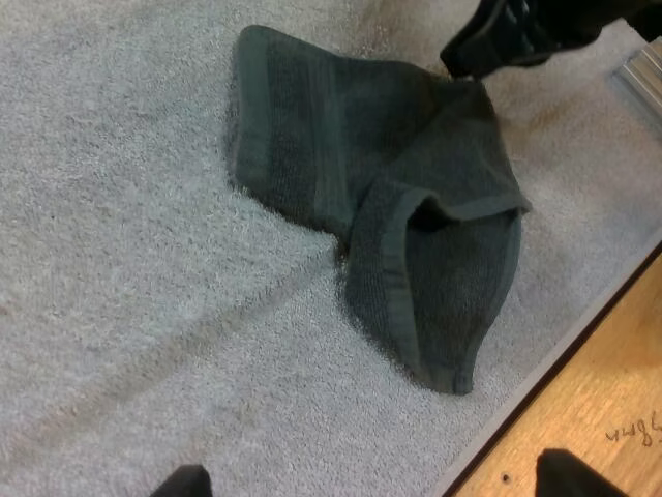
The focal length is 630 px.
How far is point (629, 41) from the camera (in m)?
0.540
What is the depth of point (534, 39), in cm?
33.4
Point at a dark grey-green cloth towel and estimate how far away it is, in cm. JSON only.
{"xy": [378, 154], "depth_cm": 39.0}
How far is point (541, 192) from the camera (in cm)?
43.4
